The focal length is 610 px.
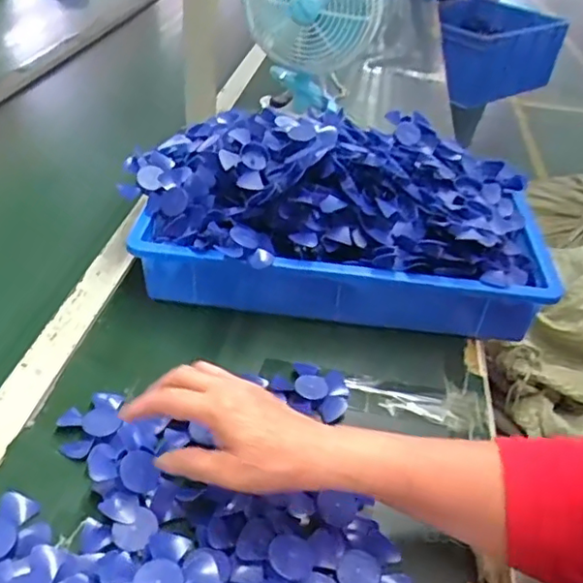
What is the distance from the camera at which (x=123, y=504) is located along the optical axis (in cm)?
43.5

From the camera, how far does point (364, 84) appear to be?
115.2cm

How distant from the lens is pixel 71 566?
1.280 feet

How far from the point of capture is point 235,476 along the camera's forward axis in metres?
0.389

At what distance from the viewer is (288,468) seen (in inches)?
15.15

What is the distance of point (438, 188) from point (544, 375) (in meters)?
0.323

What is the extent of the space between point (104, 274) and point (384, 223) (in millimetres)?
306

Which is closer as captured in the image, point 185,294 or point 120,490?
point 120,490

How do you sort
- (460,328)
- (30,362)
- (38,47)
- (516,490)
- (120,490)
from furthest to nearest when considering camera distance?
(38,47)
(460,328)
(30,362)
(120,490)
(516,490)

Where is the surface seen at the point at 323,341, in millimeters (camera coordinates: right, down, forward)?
(33, 51, 621)

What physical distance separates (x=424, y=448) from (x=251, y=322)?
268 millimetres

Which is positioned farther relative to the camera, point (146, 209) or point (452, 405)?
point (146, 209)

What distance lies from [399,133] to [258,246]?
227mm

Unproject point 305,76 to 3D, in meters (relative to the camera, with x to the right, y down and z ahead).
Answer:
(0.023, -0.346, 0.977)

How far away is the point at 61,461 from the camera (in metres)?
0.482

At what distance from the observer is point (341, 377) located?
57.6 cm

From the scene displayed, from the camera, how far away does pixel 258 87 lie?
1.028 meters

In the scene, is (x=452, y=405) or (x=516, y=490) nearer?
(x=516, y=490)

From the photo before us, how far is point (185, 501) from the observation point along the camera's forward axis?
44.8cm

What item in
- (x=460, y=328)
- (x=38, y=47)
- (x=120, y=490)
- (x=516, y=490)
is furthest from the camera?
(x=38, y=47)

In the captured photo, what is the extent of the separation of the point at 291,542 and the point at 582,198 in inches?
45.09

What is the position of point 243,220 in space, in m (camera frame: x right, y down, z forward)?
(-0.049, -0.073, 0.623)

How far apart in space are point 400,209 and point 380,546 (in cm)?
31.6
